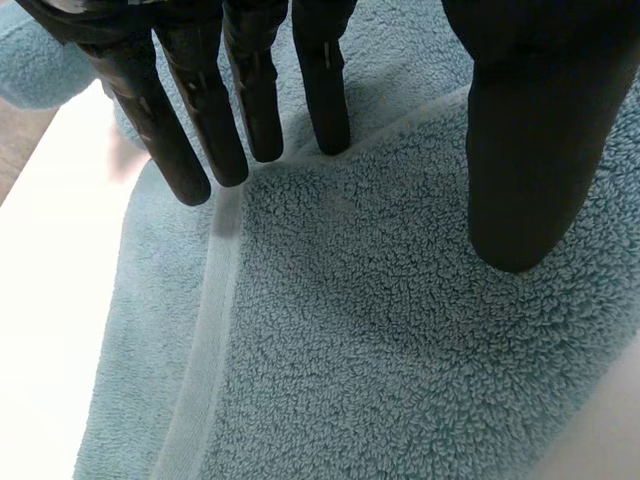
larger camera distance the surface at column 1, row 157 or the surface at column 4, row 322	surface at column 1, row 157
the surface at column 28, row 142 depth estimate (cm)	58.6
est. distance the surface at column 4, row 117 to the surface at column 28, row 184 (cm)	13.5
camera depth of the surface at column 28, row 184 (cm)	51.4
the surface at column 4, row 117 depth (from camera) (cm)	56.3
